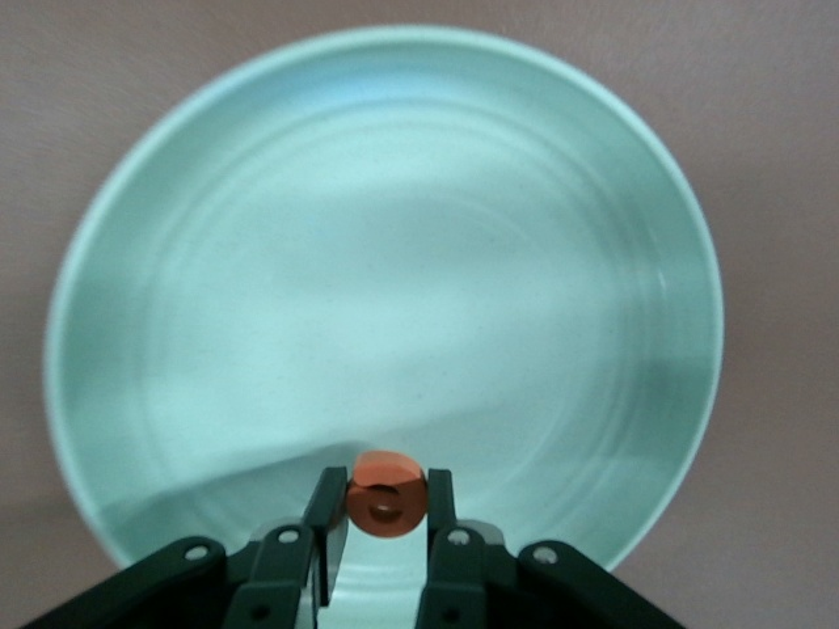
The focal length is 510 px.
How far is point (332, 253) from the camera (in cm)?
15.6
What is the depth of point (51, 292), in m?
0.149
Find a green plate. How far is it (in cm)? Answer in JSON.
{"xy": [393, 261], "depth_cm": 16.0}
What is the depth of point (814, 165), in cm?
18.7
